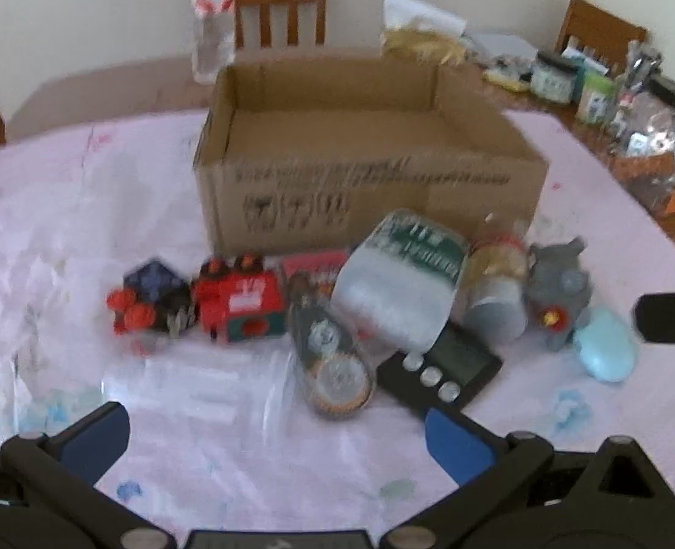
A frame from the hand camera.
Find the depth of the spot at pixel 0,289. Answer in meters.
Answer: Approximately 0.275 m
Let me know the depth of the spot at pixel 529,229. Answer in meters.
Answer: Approximately 0.374 m
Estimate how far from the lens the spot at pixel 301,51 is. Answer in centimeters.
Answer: Approximately 71.0 cm
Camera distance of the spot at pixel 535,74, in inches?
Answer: Approximately 24.4 in
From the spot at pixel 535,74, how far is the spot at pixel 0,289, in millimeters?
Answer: Approximately 742 mm
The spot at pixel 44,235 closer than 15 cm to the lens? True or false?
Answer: False
